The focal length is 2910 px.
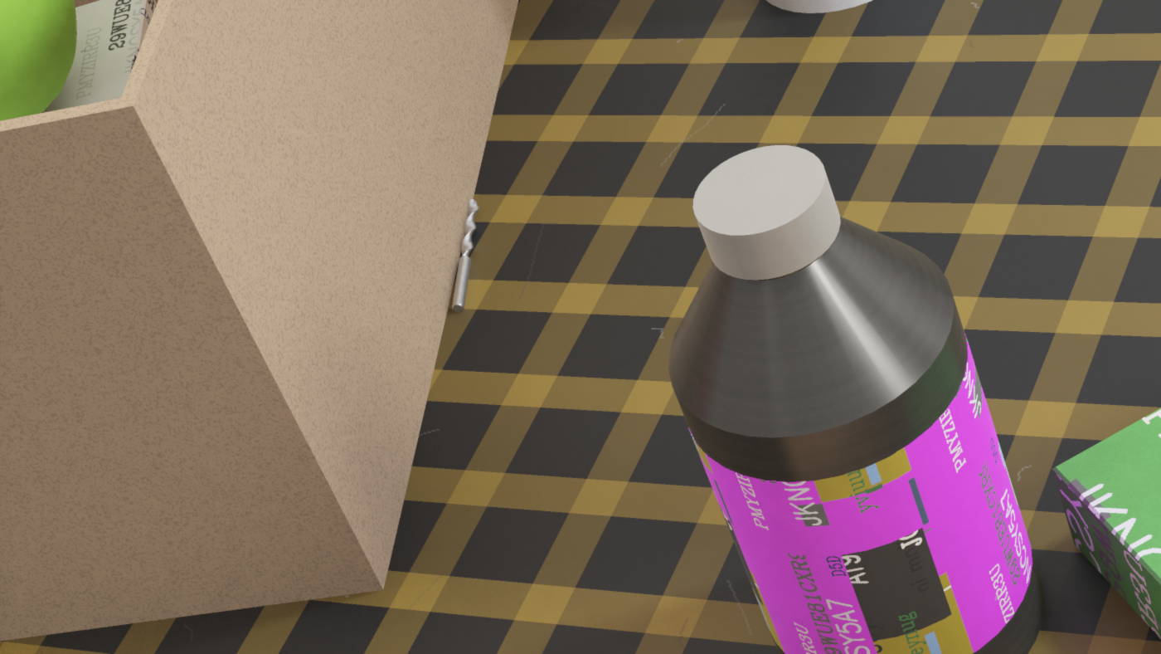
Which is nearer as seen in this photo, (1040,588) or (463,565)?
(1040,588)

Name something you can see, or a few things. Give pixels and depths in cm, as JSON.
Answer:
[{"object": "bottle", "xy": [847, 427], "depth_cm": 63.7}]

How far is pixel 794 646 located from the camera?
0.697 meters

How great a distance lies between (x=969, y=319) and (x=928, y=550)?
0.147 m

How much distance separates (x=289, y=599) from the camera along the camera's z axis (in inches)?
31.46

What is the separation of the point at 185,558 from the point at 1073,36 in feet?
1.016

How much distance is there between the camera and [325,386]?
774 millimetres

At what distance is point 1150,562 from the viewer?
2.211ft

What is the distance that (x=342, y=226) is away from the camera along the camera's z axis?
0.804 meters

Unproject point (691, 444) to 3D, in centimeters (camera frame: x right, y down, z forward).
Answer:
(3.0, 3.2, 79.7)

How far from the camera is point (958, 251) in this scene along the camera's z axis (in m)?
0.822

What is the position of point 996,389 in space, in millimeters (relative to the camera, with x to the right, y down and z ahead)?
(111, 17, 775)

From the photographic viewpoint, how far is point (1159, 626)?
2.256 feet

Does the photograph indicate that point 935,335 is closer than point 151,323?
Yes

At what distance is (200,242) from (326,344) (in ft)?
0.245

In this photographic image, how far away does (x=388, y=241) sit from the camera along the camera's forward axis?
2.743 ft

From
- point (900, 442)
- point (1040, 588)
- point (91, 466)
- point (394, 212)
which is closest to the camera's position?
point (900, 442)

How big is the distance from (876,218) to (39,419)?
24.8 centimetres
